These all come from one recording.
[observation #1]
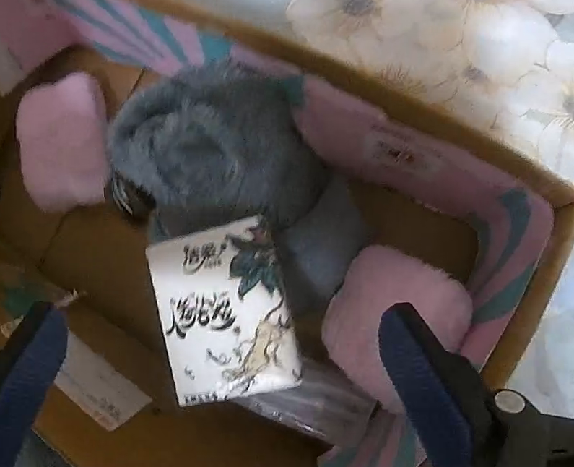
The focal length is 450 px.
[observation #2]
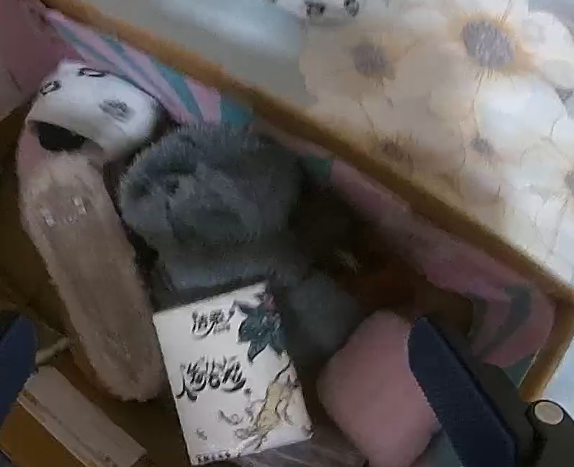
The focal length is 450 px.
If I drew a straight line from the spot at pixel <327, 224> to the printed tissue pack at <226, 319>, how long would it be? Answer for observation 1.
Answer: 5.5 cm
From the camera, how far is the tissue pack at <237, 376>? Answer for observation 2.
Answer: 15.0 cm
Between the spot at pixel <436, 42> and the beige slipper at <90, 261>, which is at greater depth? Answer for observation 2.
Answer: the spot at pixel <436, 42>
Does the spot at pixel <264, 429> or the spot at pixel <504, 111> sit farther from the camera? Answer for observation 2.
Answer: the spot at pixel <504, 111>
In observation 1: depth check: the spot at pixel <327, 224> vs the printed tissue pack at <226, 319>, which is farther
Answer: the spot at pixel <327, 224>
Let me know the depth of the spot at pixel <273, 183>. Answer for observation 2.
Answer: 15.1 cm
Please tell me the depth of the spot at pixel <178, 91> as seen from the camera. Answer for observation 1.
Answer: 16.2 cm
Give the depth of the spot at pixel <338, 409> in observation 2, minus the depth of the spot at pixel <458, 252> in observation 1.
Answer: -4.1 cm
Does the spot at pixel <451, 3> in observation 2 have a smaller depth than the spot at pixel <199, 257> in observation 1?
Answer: no
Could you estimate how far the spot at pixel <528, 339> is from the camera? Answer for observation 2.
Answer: 13.0 cm
